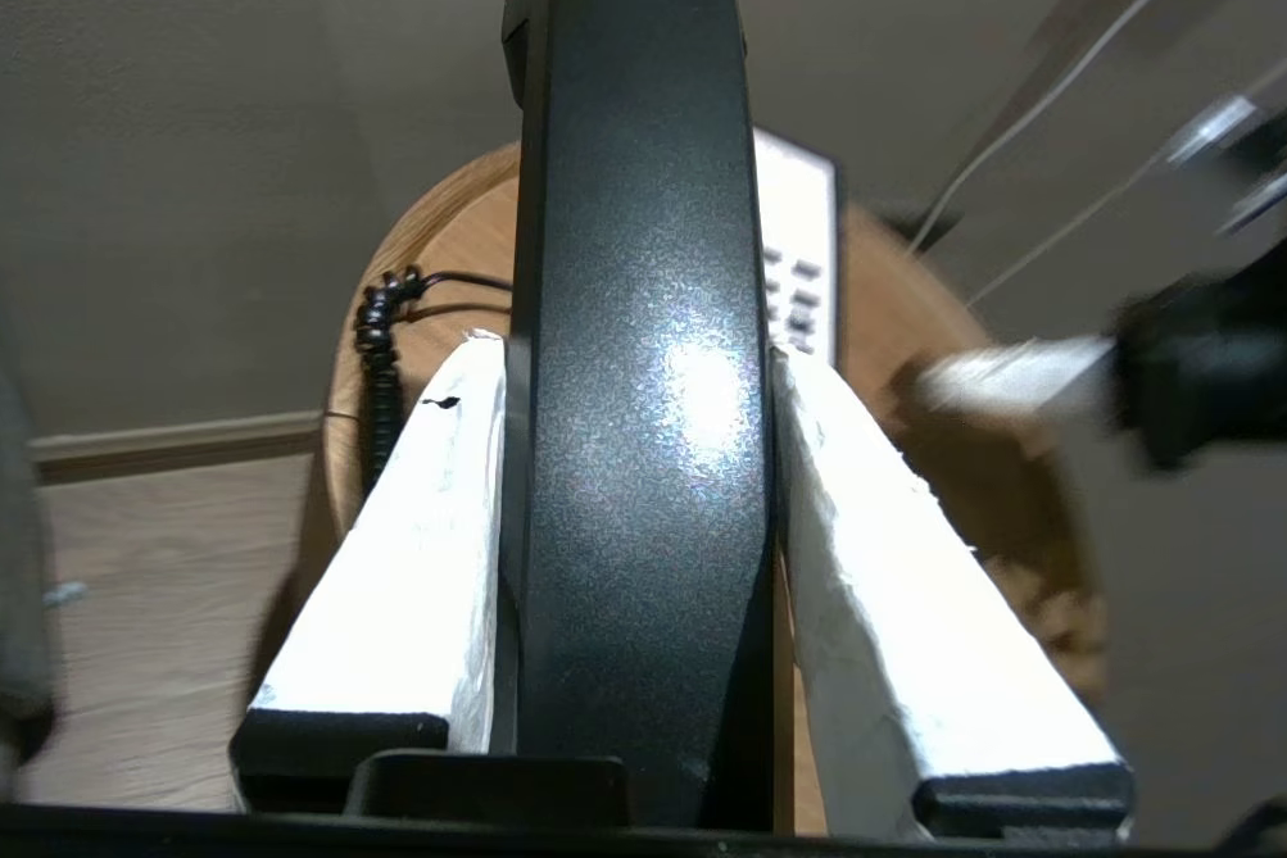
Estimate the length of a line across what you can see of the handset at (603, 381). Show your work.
Real size ≈ 3.5 cm
Edges: (512, 381), (765, 381)
Size in pixels = 765 - 512 = 253 px
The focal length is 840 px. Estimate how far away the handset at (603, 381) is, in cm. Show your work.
Depth = focal length × real size / size in pixels = 840 × 3.5 / 253 = 11.6 cm
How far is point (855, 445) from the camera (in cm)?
10.4
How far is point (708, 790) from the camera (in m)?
0.10
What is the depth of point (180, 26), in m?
0.45
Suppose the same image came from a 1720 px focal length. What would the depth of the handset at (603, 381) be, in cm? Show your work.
Depth = focal length × real size / size in pixels = 1720 × 3.5 / 253 = 23.8 cm
